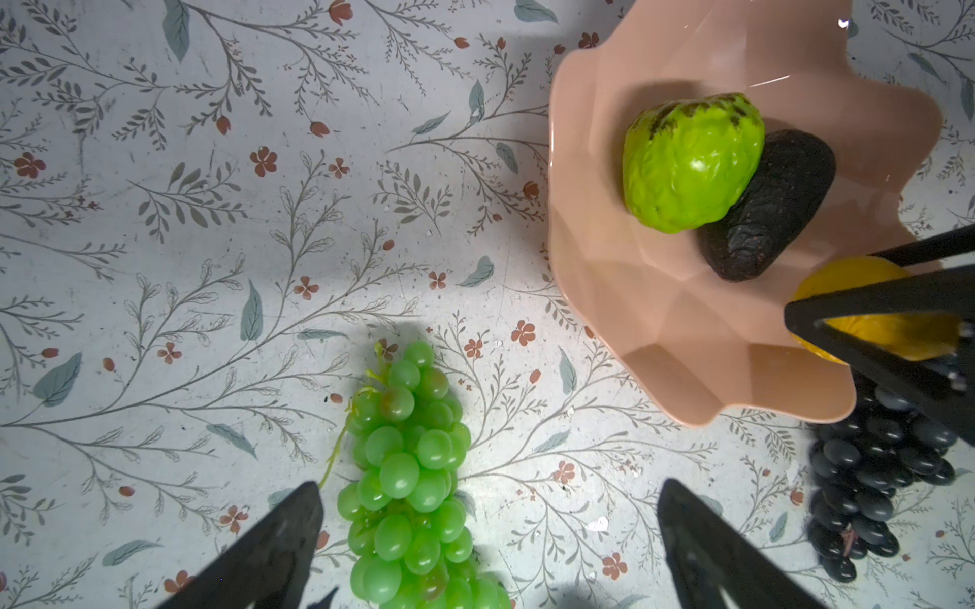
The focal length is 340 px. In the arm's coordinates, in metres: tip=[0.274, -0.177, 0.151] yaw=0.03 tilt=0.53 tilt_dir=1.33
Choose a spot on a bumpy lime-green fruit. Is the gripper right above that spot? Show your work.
Bumpy lime-green fruit: at (692, 146)
Where the gripper would land: (457, 397)
Offset right in the image ~ 0.118 m
Offset up in the image ~ 0.130 m
Image right, in the arm's axes = (cos(yaw), sin(yaw)) = (cos(0.03), sin(0.03)) = (1.000, 0.030)
Image up, in the arm's axes = (-sin(yaw), cos(yaw)) = (-0.030, 1.000)
Move = offset right * image right + offset up * image up = 0.118 * (1.000, 0.030) + 0.130 * (-0.030, 1.000) = (0.114, 0.134) m
Goal = tip + move = (0.274, -0.177) + (0.114, 0.134) = (0.388, -0.043) m
Length of the move = sqrt(0.114**2 + 0.134**2) = 0.176 m
Lined up (within 0.02 m)? 0.176 >= 0.02, so no
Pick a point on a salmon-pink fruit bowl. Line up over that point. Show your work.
Salmon-pink fruit bowl: at (699, 337)
Where the gripper would land: (457, 397)
Offset right in the image ~ 0.161 m
Offset up in the image ~ 0.034 m
Image right, in the arm's axes = (cos(yaw), sin(yaw)) = (cos(0.03), sin(0.03)) = (1.000, 0.030)
Image up, in the arm's axes = (-sin(yaw), cos(yaw)) = (-0.030, 1.000)
Move = offset right * image right + offset up * image up = 0.161 * (1.000, 0.030) + 0.034 * (-0.030, 1.000) = (0.160, 0.039) m
Goal = tip + move = (0.274, -0.177) + (0.160, 0.039) = (0.434, -0.138) m
Length of the move = sqrt(0.160**2 + 0.039**2) = 0.165 m
Lined up before the move (within 0.02 m)? 0.165 >= 0.02, so no
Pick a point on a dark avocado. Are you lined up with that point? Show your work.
Dark avocado: at (743, 242)
Where the gripper would land: (457, 397)
Offset right in the image ~ 0.175 m
Offset up in the image ~ 0.090 m
Image right, in the arm's axes = (cos(yaw), sin(yaw)) = (cos(0.03), sin(0.03)) = (1.000, 0.030)
Image up, in the arm's axes = (-sin(yaw), cos(yaw)) = (-0.030, 1.000)
Move = offset right * image right + offset up * image up = 0.175 * (1.000, 0.030) + 0.090 * (-0.030, 1.000) = (0.172, 0.095) m
Goal = tip + move = (0.274, -0.177) + (0.172, 0.095) = (0.446, -0.082) m
Length of the move = sqrt(0.172**2 + 0.095**2) = 0.196 m
Lined up (within 0.02 m)? 0.196 >= 0.02, so no
